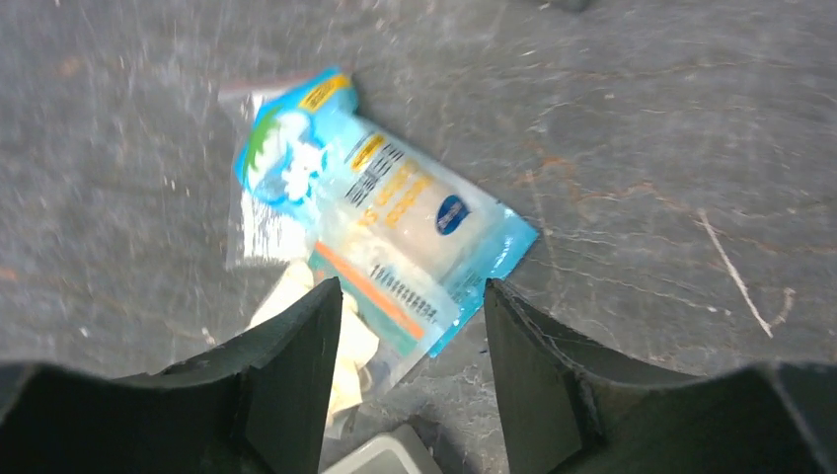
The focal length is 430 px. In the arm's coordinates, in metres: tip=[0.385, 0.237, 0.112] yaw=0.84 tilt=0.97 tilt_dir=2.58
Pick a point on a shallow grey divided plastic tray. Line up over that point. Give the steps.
Shallow grey divided plastic tray: at (393, 453)
Spot straight below the gripper: (451, 278)
Error right in the image ≈ -0.028 m
Error up in the image ≈ -0.091 m
Image right, in the arm's axes = (cos(yaw), sin(yaw)) = (cos(0.84), sin(0.84)) = (0.667, 0.745)
Image up, in the arm's axes = (-sin(yaw), cos(yaw)) = (-0.745, 0.667)
Move = error right · image right + error up · image up = -0.028 · (0.667, 0.745) + (-0.091) · (-0.745, 0.667) = (0.049, -0.082) m
Goal = tip + move = (0.385, 0.237) + (0.049, -0.082) = (0.434, 0.155) m
Length of the move = √(0.049² + (-0.082)²) = 0.096 m
Lined up before the move (within 0.02 m)? 0.096 ≥ 0.02, so no
